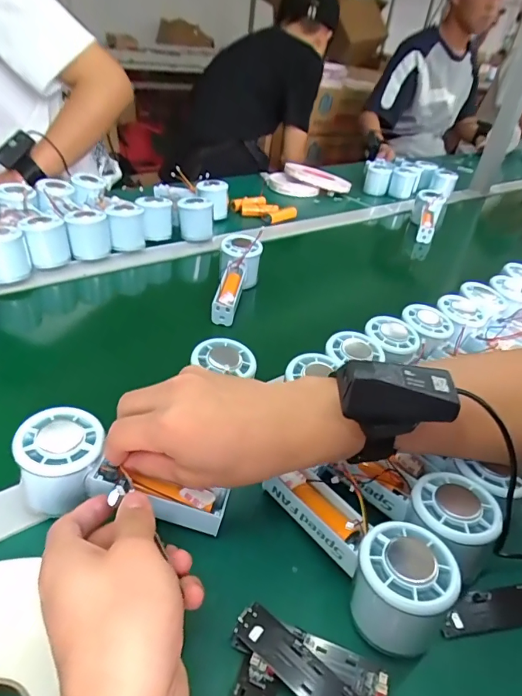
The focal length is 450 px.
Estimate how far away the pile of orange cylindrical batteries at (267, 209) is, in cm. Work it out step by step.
Endpoints: (231, 200), (295, 219)
Actual span ≈ 12.5 cm
Span in pixels = √((295 − 231)² + (219 − 200)²) = 67 px
Depth = focal length × actual span ÷ span in pixels = 450 × 12.5 ÷ 67 = 84.0 cm
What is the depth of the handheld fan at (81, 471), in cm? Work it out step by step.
Endpoints: (18, 467), (229, 491)
Actual span ≈ 15.2 cm
Span in pixels = √((229 − 18)² + (491 − 467)²) = 212 px
Depth = focal length × actual span ÷ span in pixels = 450 × 15.2 ÷ 212 = 32.3 cm
